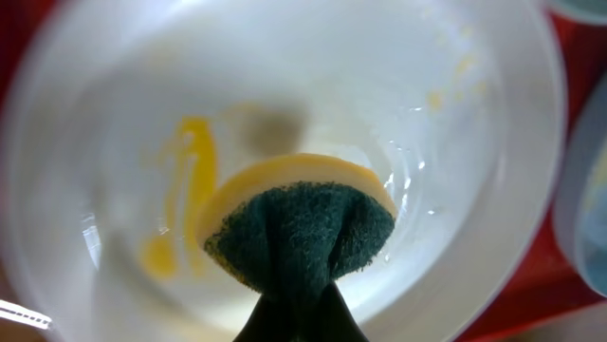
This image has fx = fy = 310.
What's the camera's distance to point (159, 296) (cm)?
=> Seen from the camera, point (159, 296) lies at a depth of 11.7 cm.
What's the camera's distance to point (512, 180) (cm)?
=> Seen from the camera, point (512, 180) lies at a depth of 14.7 cm.
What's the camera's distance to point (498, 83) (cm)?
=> Seen from the camera, point (498, 83) lies at a depth of 12.5 cm.
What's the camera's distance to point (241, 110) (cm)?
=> Seen from the camera, point (241, 110) lies at a depth of 10.2 cm.
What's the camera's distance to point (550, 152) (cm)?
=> Seen from the camera, point (550, 152) lies at a depth of 14.7 cm.
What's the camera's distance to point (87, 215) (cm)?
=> Seen from the camera, point (87, 215) lies at a depth of 10.0 cm.
